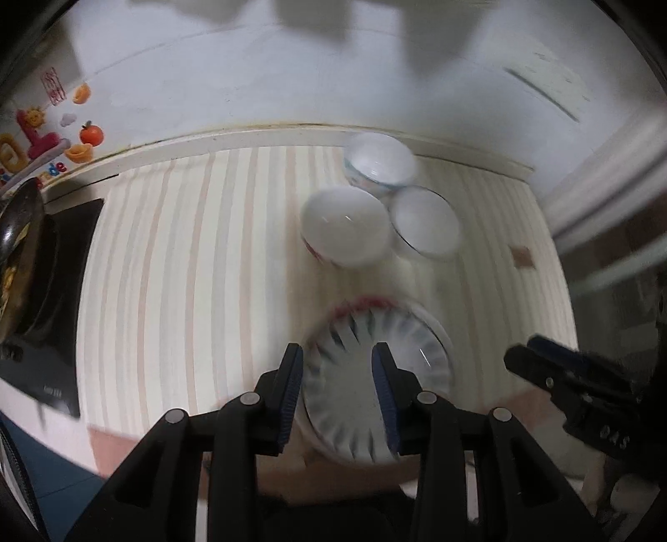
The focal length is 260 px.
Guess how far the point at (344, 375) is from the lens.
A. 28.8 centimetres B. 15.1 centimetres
A

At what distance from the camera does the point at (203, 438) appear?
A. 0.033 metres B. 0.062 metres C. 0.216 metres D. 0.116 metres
B

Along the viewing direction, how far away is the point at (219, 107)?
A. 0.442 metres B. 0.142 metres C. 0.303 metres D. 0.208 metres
C

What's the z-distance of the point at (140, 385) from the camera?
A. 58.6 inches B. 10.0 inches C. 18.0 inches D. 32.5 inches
B

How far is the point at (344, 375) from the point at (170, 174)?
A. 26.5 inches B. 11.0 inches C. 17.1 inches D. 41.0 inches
C

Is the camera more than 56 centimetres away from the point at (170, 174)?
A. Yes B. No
B

